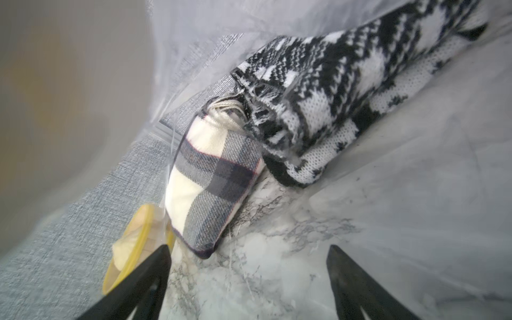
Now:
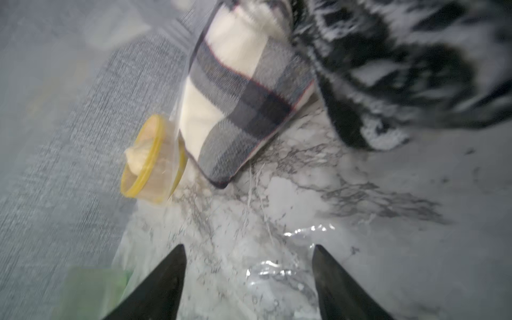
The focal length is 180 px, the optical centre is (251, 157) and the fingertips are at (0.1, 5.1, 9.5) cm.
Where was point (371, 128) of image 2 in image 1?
[292, 169]
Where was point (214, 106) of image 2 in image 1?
[195, 183]
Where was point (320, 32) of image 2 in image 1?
[253, 122]
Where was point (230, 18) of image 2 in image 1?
[202, 123]
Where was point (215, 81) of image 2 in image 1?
[194, 163]
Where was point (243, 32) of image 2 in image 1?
[211, 129]
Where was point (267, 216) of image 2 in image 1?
[246, 272]
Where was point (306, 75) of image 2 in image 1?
[257, 149]
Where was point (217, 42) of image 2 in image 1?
[194, 138]
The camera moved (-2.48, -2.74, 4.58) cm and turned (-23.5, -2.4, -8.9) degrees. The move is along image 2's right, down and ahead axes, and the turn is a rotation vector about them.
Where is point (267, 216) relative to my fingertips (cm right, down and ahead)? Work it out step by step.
In image 1: (246, 272)
Lens distortion: small, but non-square pixels can throw off triangulation
Estimated depth ≈ 18.2 cm
Right of the camera ≈ 1.7 cm
Down from the camera ≈ 5.6 cm
Offset = (right, down, depth) − fingertips = (1.7, 5.6, 18.2) − (0.1, 5.1, 9.5) = (1.6, 0.5, 8.7) cm
Between the fingers? no
